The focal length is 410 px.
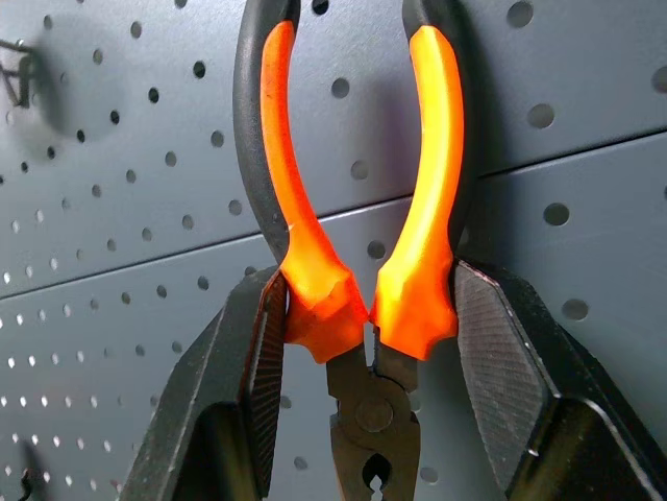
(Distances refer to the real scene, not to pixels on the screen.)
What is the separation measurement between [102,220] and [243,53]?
0.13m

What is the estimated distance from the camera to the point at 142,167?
165 millimetres

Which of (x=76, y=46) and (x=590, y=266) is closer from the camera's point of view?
(x=590, y=266)

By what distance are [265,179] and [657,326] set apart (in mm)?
104

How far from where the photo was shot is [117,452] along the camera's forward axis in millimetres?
206

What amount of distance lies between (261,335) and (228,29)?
0.367 feet

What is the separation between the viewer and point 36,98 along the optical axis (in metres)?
0.18

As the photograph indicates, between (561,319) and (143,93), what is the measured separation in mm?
164

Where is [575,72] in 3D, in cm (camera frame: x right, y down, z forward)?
(6.0, -4.3, 9.9)

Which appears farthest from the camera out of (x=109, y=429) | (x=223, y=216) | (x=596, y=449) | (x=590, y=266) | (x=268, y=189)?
(x=109, y=429)

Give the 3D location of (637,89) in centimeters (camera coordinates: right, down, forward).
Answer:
(7.3, -3.8, 9.5)

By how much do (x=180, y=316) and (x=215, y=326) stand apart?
0.349 feet

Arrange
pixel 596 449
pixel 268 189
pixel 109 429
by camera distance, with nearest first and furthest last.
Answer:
pixel 596 449, pixel 268 189, pixel 109 429

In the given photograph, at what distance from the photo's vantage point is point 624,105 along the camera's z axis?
0.10 m

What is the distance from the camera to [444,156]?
88mm

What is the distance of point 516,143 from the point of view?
106 mm

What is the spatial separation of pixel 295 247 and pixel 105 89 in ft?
0.43

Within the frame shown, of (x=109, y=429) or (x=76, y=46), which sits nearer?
(x=76, y=46)

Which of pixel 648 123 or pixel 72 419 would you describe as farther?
pixel 72 419

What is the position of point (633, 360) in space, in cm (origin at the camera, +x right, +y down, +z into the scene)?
(8.1, 2.9, 10.7)

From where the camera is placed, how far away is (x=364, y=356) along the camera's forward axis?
92 millimetres

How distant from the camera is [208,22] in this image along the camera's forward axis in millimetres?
139

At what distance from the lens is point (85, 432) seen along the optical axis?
215 mm
